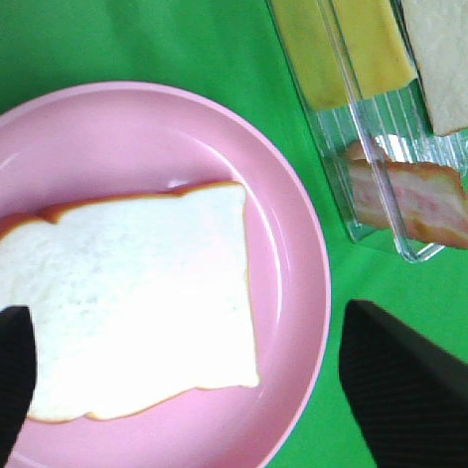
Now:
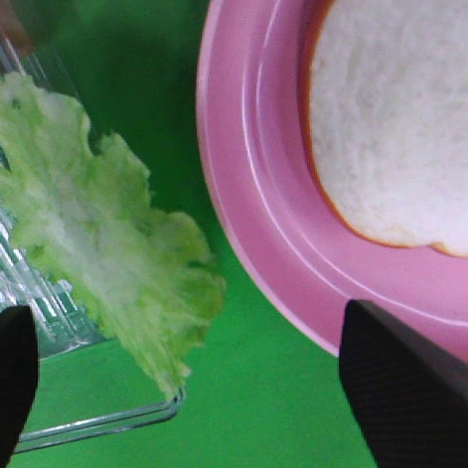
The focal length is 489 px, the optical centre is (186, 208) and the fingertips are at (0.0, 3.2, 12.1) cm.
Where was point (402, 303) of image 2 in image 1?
[61, 467]
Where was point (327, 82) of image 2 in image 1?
out of view
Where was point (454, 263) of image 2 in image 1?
[101, 426]
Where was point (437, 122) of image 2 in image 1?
[75, 324]
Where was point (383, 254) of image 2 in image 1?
[49, 431]
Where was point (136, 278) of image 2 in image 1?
out of view
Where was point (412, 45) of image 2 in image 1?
[52, 274]
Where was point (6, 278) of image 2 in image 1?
out of view
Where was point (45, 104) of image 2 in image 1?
out of view
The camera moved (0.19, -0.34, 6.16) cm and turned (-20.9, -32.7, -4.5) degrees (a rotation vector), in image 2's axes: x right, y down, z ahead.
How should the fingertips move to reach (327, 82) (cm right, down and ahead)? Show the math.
Match in image 1: out of view, so can't triangulate
Depth ≈ 14.8 cm
Right of the camera = (x - centre x) * depth / focal length = (327 - 186) * 14.8 / 489 = 4.3 cm
Down from the camera = (y - centre y) * depth / focal length = (82 - 208) * 14.8 / 489 = -3.8 cm
From the fingertips = (right, down, depth) - fingertips = (4.3, -3.8, 14.8) - (0.0, 3.2, 12.1) = (4.3, -7.0, 2.7) cm
Between the fingers? no
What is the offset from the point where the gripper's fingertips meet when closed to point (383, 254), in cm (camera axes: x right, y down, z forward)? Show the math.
Match in image 1: (49, 431)
Lens distortion: too large to triangulate
Depth ≈ 17.9 cm
Right of the camera = (x - centre x) * depth / focal length = (383 - 186) * 17.9 / 489 = 7.2 cm
Down from the camera = (y - centre y) * depth / focal length = (254 - 208) * 17.9 / 489 = 1.7 cm
From the fingertips = (right, down, depth) - fingertips = (7.2, 1.7, 17.9) - (0.0, 3.2, 12.1) = (7.2, -1.5, 5.8) cm
Between the fingers? no
